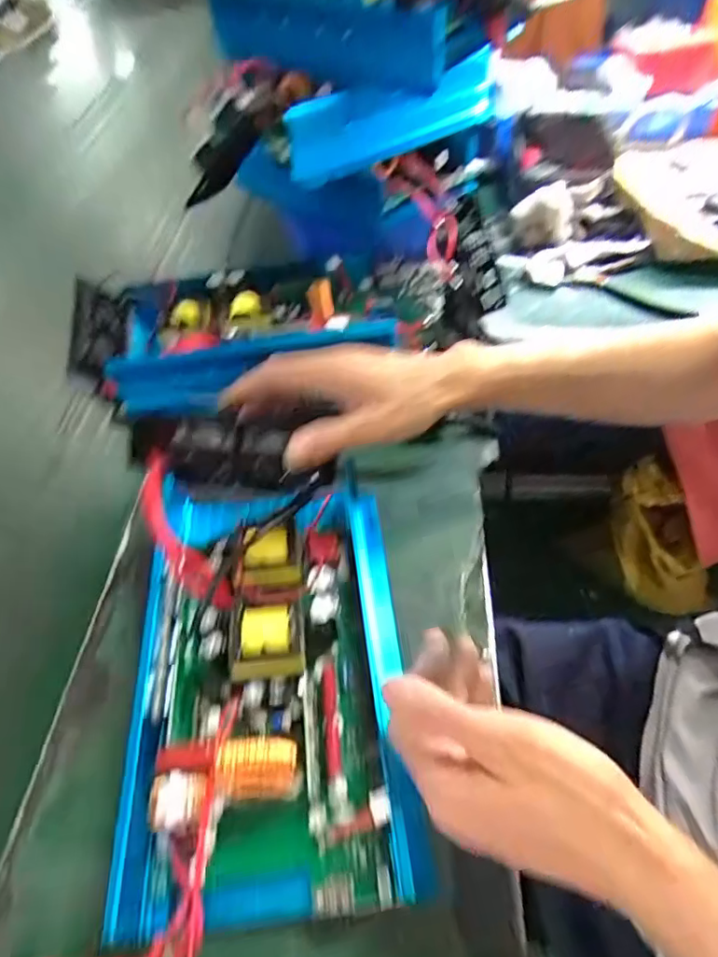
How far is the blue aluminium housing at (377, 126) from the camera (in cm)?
53.6
